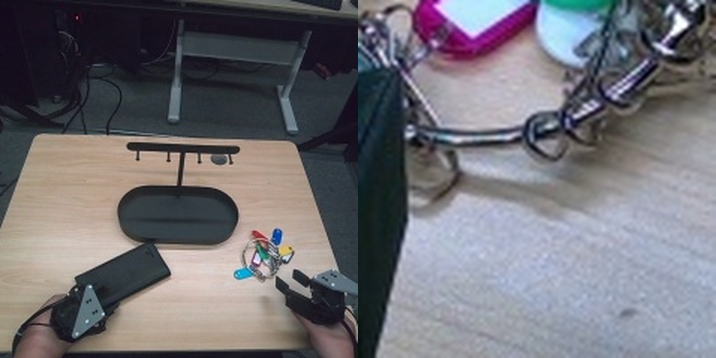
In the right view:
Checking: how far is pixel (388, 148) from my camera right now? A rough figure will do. 9 cm
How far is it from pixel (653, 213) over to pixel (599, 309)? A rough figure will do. 2 cm
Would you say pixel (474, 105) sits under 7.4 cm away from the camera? no
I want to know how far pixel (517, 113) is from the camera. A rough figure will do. 16 cm
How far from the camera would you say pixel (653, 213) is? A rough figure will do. 15 cm
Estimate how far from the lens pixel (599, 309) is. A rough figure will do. 14 cm
